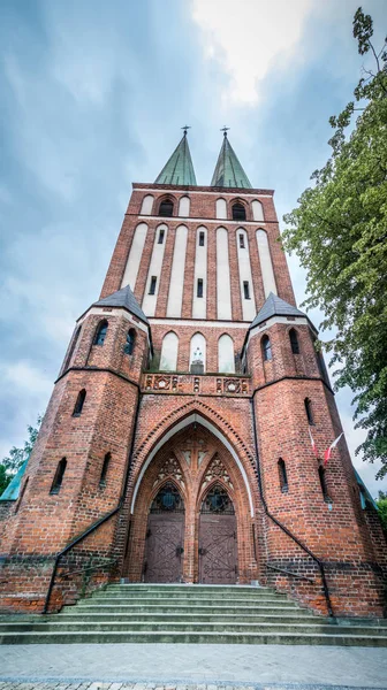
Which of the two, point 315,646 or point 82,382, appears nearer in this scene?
point 315,646

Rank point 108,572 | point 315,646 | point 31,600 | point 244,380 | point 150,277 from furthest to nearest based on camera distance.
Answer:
point 150,277
point 244,380
point 108,572
point 31,600
point 315,646

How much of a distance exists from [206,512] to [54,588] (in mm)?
4868

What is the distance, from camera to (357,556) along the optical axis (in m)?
7.01

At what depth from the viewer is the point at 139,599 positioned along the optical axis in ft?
20.9

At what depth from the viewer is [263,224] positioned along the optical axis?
1786 centimetres

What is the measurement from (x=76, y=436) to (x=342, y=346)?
683 cm

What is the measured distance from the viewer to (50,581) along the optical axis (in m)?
6.38

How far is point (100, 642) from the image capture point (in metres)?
5.04

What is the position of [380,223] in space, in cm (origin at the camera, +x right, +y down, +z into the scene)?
(349, -227, 626)

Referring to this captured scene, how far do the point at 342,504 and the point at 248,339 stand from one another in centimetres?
588

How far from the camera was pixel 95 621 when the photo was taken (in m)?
5.66

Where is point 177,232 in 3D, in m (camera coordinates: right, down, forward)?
(-0.80, -5.75, 17.20)

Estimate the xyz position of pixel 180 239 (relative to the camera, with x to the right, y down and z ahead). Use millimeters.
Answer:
(-665, -5292, 16859)

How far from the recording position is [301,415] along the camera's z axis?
8859 mm

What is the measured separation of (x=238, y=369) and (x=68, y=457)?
6559 millimetres

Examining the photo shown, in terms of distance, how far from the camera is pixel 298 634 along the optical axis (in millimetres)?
5281

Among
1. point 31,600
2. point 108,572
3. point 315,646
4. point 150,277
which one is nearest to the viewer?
point 315,646

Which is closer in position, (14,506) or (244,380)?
(14,506)

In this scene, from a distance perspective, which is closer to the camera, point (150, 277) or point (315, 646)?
point (315, 646)

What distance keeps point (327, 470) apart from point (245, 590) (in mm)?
3183

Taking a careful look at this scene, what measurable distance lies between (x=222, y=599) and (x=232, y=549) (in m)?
3.35

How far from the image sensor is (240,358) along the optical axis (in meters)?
12.5
